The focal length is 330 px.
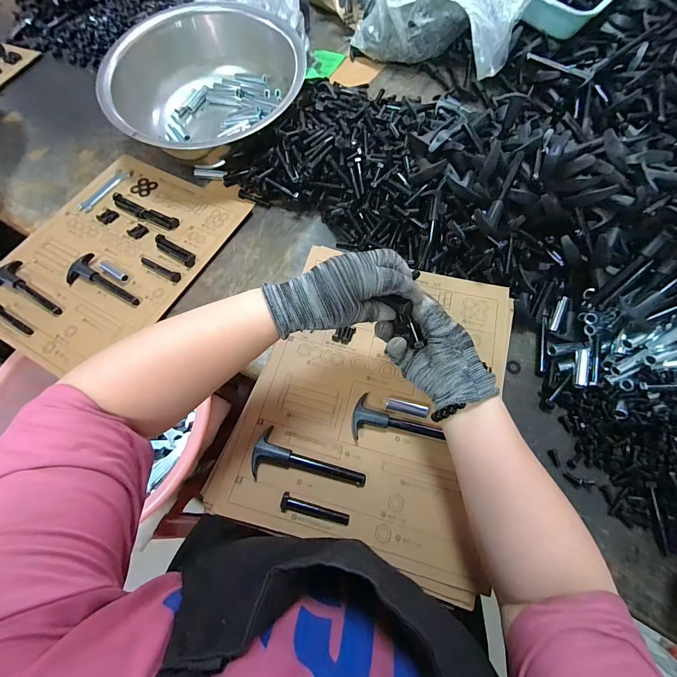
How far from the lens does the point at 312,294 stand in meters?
0.283

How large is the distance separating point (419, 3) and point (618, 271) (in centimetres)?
67.7

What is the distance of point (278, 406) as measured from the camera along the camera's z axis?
0.408 metres

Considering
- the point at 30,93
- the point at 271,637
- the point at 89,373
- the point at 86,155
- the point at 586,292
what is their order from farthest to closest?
the point at 30,93, the point at 86,155, the point at 586,292, the point at 89,373, the point at 271,637

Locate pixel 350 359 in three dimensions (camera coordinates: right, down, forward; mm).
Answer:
(17, 28, 438)

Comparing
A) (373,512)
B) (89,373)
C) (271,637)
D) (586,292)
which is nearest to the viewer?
(271,637)

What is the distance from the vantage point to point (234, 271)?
52.6cm

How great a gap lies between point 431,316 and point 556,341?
28.1cm

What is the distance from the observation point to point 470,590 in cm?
32.6

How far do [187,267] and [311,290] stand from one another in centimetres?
32.5

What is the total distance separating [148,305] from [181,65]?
492 mm

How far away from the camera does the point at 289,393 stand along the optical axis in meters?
0.415

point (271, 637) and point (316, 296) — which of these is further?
point (316, 296)

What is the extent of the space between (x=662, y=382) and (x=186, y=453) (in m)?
0.634

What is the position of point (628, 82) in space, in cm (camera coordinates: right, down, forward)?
(54.9, -48.6, 61.8)

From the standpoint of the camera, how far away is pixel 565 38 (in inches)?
26.39

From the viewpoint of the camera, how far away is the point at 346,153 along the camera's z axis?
0.538m

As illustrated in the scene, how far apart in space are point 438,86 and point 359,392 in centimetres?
72.1

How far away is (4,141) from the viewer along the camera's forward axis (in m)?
0.696

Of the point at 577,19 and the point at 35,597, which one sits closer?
the point at 35,597

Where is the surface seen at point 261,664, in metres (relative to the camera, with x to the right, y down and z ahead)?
(-0.043, 0.182, 0.182)

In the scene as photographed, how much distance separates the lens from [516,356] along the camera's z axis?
18.56 inches

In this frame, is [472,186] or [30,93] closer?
[472,186]
